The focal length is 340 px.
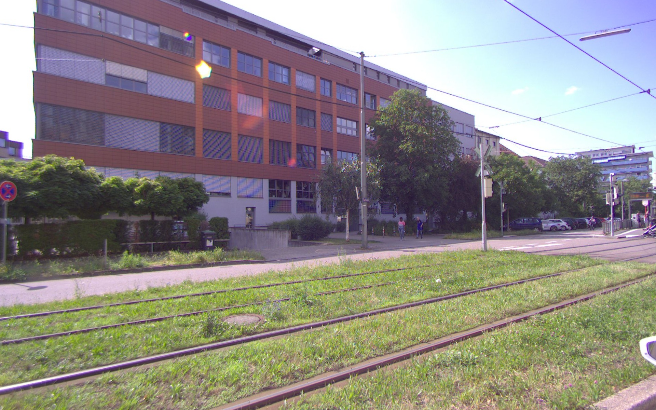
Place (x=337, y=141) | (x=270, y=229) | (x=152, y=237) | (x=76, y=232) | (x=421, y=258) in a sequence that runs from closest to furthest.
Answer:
1. (x=421, y=258)
2. (x=76, y=232)
3. (x=152, y=237)
4. (x=270, y=229)
5. (x=337, y=141)

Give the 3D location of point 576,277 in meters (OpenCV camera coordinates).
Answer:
(5.43, 1.49, 7.43)

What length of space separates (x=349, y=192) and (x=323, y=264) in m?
12.3

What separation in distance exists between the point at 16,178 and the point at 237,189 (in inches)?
875

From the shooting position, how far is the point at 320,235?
24.8m

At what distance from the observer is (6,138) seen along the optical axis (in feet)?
216

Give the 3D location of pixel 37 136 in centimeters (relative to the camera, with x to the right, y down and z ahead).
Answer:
(-2154, -500, 2476)

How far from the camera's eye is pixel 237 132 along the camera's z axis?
3484 cm

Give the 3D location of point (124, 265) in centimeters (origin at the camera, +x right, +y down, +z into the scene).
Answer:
(-712, 192, 1161)

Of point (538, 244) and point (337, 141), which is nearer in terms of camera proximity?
point (538, 244)

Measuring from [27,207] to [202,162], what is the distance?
64.8 ft

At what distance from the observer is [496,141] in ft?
238

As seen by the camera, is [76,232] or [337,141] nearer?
[76,232]

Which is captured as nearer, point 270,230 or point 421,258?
point 421,258

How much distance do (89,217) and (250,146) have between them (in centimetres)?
2234

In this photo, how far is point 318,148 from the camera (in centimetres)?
4128

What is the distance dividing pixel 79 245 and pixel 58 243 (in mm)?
676

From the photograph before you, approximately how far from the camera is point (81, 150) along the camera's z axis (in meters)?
26.3

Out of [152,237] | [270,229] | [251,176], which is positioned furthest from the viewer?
[251,176]

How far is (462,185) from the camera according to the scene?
116 feet

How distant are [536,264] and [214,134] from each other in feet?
100.0

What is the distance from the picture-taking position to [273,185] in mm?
44984

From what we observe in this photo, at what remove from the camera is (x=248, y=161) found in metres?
35.2
